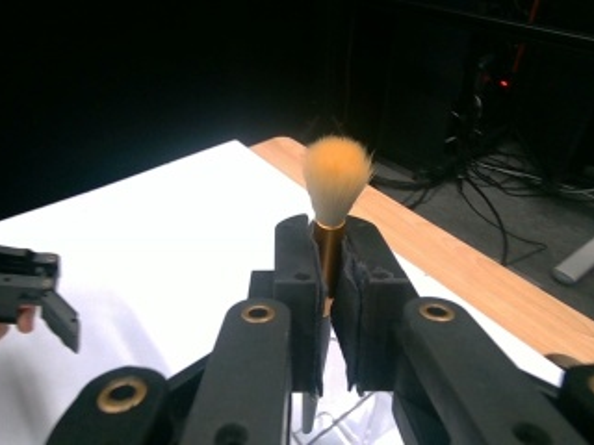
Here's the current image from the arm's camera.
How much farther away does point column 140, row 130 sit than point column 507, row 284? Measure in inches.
About 23.5 inches
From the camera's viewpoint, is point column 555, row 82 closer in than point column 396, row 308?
No
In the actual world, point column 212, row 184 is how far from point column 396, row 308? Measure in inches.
About 20.9 inches
